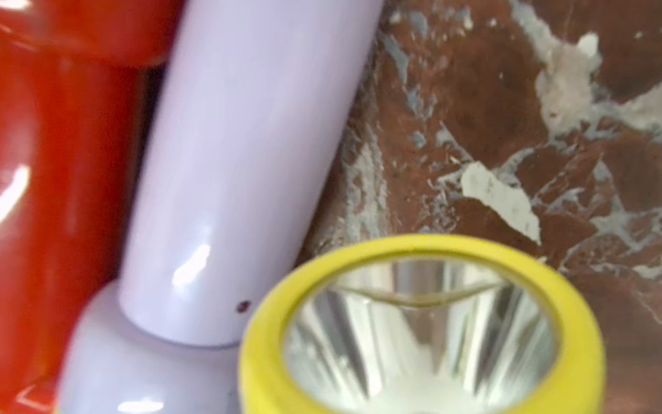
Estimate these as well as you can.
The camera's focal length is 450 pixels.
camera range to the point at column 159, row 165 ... 3.9 inches
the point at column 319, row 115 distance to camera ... 3.8 inches
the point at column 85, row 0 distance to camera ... 3.7 inches
